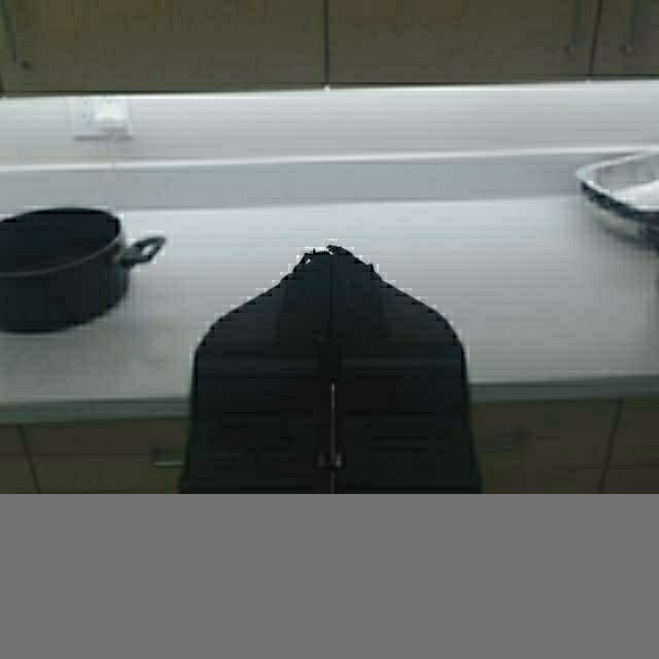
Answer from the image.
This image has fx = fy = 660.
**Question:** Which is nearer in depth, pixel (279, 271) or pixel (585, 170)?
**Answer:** Pretty sure it's pixel (279, 271).

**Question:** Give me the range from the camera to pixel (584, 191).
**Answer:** Maybe 112.8 centimetres.

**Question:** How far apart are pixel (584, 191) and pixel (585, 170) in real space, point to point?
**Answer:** 4.8 centimetres or so.

